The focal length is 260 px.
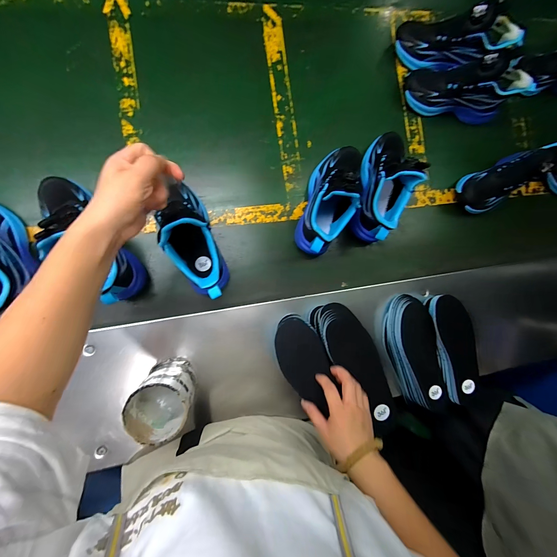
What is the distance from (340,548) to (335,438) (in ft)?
0.53

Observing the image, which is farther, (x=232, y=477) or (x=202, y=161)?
(x=202, y=161)

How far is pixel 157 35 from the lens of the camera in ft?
1.65

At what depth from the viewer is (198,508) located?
0.20m

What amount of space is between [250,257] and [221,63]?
1.300 feet

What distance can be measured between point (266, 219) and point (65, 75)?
1.446 feet

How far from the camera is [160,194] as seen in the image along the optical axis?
0.29 m

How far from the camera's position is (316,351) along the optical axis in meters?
0.48

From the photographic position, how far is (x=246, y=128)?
0.53 metres

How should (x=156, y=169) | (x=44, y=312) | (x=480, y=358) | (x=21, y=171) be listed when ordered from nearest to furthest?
(x=44, y=312), (x=156, y=169), (x=21, y=171), (x=480, y=358)

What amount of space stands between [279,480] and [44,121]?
656 mm

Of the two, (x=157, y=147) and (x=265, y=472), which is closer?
(x=265, y=472)

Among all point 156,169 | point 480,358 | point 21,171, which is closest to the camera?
point 156,169

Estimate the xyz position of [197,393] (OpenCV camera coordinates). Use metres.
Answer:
(-0.172, 0.243, 0.550)

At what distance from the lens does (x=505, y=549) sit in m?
0.47

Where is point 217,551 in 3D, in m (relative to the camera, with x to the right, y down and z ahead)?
(-0.039, 0.178, 0.169)

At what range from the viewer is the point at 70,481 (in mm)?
245

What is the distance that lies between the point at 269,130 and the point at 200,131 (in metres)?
0.14

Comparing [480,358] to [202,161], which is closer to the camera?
[202,161]

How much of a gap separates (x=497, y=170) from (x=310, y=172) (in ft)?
1.29

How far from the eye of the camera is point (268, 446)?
27.2 cm

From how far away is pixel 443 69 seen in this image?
1.794 ft

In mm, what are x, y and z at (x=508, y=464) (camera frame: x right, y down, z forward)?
(463, 373, 523)
